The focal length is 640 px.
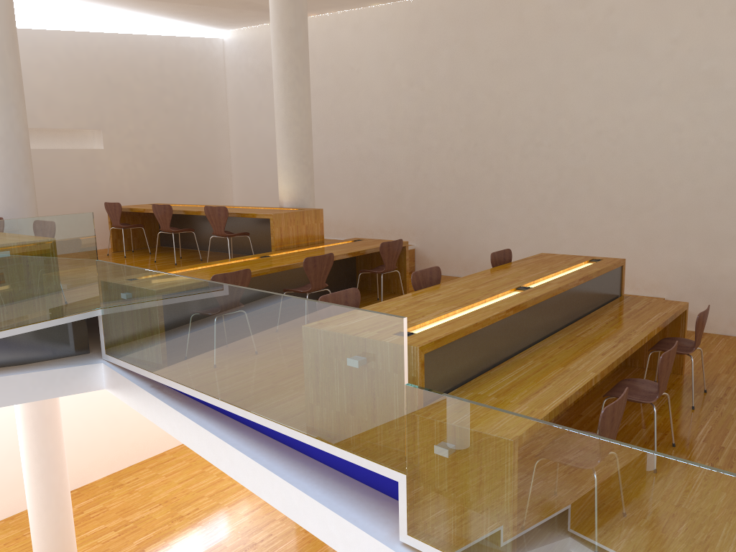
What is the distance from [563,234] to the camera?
7245mm

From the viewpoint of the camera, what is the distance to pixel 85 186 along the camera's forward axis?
28.5 ft

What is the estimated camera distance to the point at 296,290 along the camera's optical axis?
5519 mm

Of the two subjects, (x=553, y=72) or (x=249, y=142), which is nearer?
(x=553, y=72)

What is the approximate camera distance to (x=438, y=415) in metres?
2.85

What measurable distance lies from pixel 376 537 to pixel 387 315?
44.9 inches

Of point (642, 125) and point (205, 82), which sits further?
point (205, 82)

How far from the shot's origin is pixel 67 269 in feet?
15.9

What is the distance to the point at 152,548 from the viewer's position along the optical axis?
753 centimetres

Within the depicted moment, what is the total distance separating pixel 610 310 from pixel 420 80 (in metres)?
4.34

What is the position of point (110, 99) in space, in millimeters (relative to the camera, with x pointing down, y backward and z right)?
(-2451, -8853, -3579)

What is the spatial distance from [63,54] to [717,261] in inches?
321

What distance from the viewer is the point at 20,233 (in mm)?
4533

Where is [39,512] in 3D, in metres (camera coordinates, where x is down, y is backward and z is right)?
(2.50, -6.74, -3.48)

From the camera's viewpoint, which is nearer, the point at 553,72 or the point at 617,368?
the point at 617,368

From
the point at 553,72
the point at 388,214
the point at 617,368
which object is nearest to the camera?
the point at 617,368

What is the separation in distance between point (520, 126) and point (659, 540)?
582cm

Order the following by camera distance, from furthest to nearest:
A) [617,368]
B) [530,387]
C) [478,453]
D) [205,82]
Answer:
[205,82] > [617,368] > [530,387] > [478,453]

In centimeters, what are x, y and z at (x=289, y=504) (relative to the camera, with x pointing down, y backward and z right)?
(130, -364, -45)

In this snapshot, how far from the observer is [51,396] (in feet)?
15.7

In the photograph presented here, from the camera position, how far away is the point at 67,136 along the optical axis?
8.65m

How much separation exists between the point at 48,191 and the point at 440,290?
622 centimetres

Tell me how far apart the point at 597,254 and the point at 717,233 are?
47.3 inches
